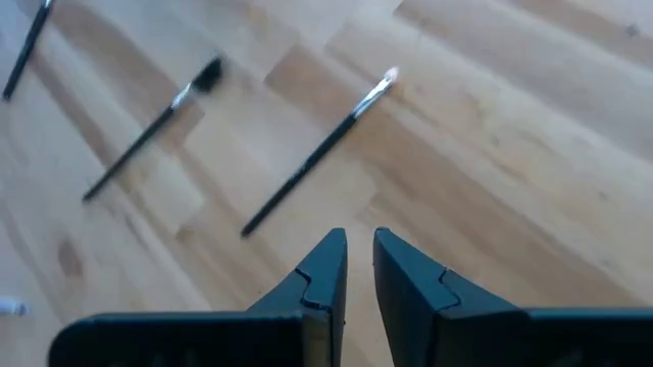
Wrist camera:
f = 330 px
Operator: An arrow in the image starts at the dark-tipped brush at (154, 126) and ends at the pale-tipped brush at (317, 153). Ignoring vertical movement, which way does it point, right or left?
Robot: right
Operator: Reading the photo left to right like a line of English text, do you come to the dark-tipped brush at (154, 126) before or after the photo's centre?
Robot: before
